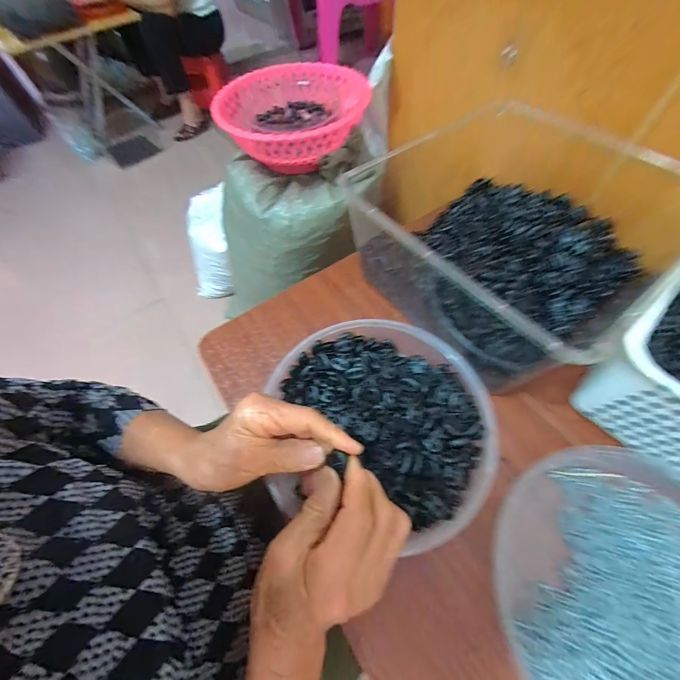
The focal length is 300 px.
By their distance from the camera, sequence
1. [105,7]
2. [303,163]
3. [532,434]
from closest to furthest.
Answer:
1. [532,434]
2. [303,163]
3. [105,7]

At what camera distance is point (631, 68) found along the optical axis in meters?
0.345

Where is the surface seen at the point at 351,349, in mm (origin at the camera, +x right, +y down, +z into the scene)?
(14, 11, 349)

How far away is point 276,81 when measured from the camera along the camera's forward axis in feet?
2.066

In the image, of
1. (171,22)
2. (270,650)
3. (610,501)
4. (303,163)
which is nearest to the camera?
(270,650)

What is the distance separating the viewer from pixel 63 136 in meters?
1.559

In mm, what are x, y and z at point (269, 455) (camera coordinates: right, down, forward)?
(-50, 82, 211)

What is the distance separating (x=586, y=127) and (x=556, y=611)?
21.53 inches

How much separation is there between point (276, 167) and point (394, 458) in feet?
1.953

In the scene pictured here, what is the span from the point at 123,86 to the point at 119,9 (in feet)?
2.427

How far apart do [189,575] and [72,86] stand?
253.4cm

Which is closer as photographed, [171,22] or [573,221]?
[573,221]

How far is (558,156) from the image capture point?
43.0 centimetres

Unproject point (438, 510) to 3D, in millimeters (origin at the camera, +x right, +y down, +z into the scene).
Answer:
(84, 144, 252)

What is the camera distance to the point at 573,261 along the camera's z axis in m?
0.380

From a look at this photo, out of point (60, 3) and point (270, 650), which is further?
point (60, 3)

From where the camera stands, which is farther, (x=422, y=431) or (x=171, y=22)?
(x=171, y=22)

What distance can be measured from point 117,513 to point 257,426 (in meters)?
0.127

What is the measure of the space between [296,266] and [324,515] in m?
0.568

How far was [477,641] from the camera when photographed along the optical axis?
24.0cm

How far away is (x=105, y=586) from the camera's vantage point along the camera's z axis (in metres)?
0.193

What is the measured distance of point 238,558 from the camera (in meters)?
0.289

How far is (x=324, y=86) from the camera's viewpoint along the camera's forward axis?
661mm
